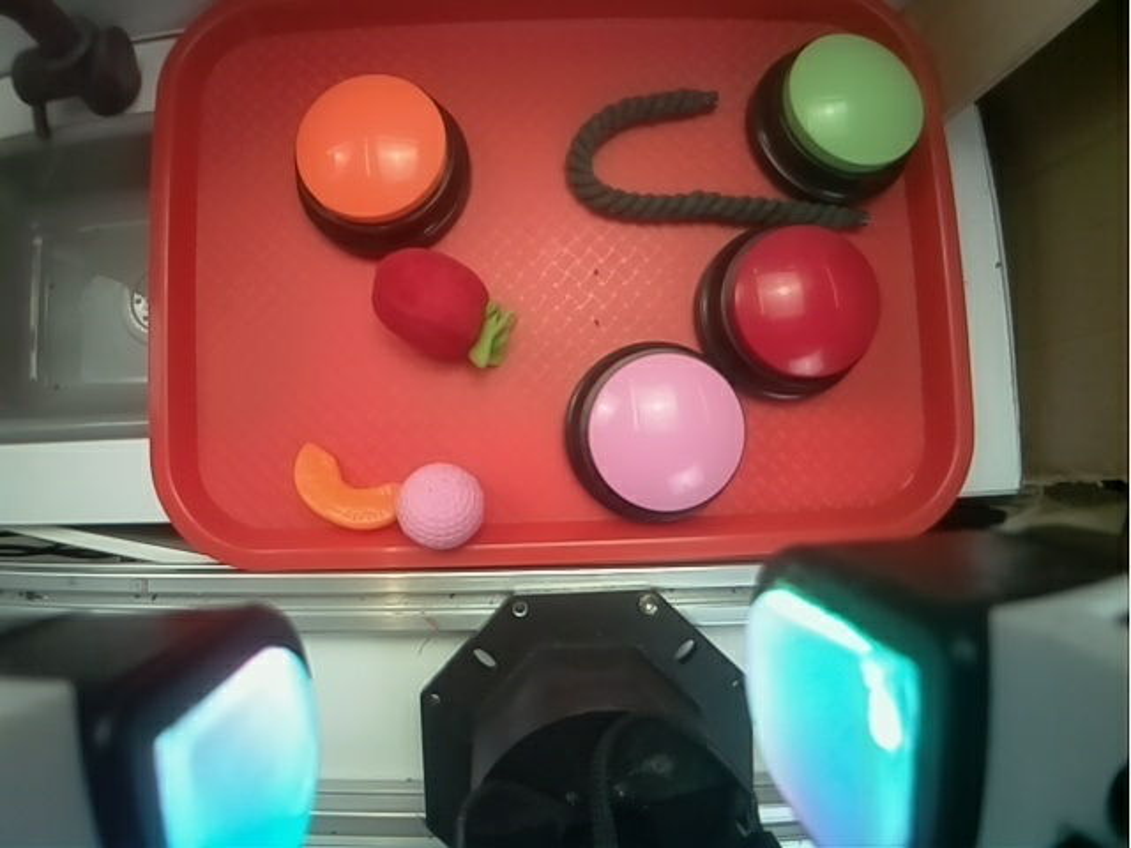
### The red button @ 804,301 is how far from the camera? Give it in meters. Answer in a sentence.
Measured from the camera, the red button @ 804,301 is 0.26 m away.

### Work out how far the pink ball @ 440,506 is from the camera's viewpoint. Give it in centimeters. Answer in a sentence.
From the viewpoint of this photo, the pink ball @ 440,506 is 27 cm away.

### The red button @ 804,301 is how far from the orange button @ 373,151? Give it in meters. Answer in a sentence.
The direct distance between the orange button @ 373,151 and the red button @ 804,301 works out to 0.21 m.

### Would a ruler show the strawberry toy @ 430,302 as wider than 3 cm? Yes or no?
yes

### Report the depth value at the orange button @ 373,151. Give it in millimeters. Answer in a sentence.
The z-distance from the camera to the orange button @ 373,151 is 261 mm.

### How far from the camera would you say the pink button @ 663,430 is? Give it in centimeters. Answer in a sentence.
The camera is separated from the pink button @ 663,430 by 26 cm.

